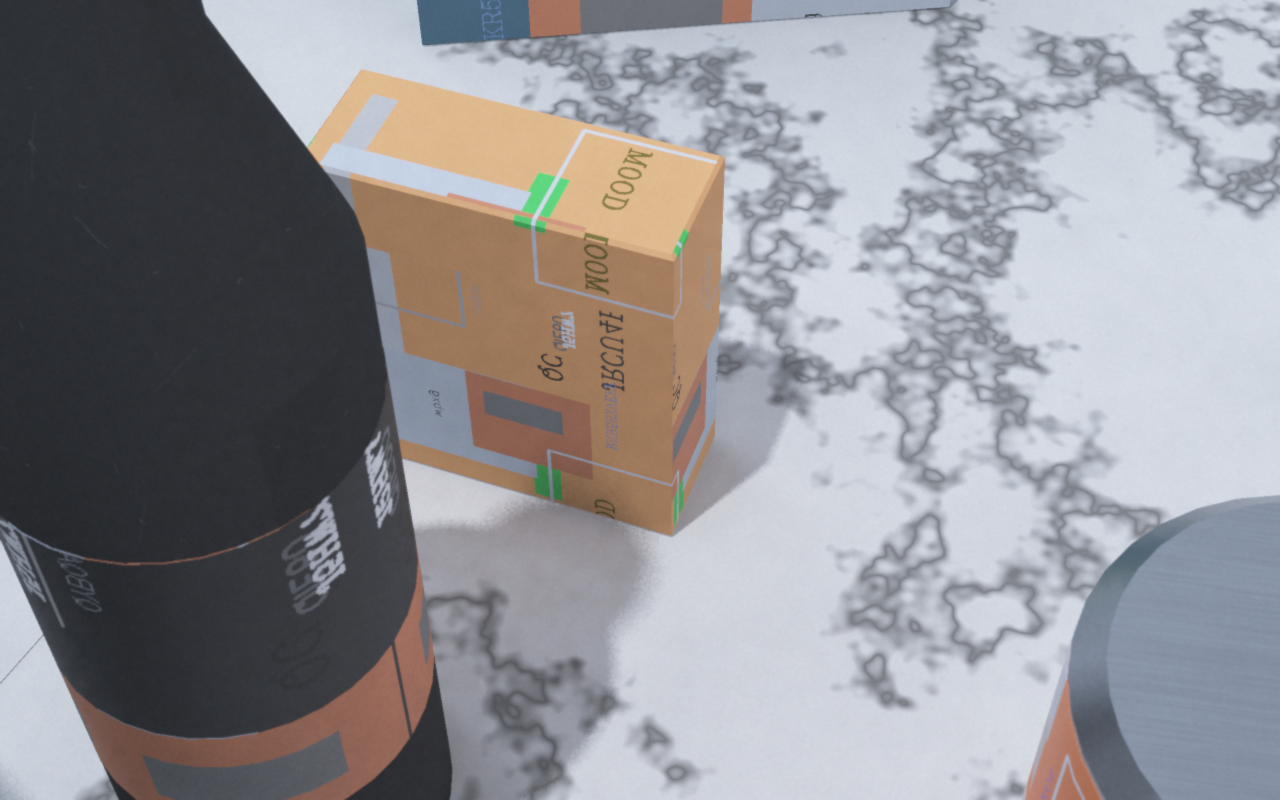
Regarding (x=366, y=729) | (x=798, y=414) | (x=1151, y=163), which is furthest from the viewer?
(x=1151, y=163)

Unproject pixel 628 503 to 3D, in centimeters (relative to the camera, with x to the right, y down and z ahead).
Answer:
(-0.2, 2.1, 39.2)

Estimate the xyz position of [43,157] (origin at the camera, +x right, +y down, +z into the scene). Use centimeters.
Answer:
(-6.7, -2.7, 21.5)

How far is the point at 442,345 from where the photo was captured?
0.375 meters

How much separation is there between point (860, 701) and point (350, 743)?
112mm

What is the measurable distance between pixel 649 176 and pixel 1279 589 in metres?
0.146

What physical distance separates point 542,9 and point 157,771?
0.838 ft

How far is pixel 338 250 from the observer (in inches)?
9.74

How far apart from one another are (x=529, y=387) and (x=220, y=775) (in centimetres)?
10.8

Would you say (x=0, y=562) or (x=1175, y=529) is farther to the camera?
(x=0, y=562)

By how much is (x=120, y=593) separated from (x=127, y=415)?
3.7cm

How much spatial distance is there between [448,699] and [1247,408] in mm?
186

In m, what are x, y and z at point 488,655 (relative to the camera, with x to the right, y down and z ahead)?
(-0.030, 0.051, 0.378)

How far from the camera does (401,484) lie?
0.946ft

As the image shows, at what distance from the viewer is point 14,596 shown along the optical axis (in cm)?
38.7

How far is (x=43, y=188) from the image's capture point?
21.7cm

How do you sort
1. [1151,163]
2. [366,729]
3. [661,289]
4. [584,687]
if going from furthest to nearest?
[1151,163], [584,687], [661,289], [366,729]

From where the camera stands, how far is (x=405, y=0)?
0.510m

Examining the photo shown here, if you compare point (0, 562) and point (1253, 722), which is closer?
point (1253, 722)

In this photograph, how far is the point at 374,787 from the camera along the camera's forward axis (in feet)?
1.044

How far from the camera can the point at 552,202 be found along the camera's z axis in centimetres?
34.1

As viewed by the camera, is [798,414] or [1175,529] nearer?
[1175,529]

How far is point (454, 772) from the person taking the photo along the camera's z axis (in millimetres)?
362
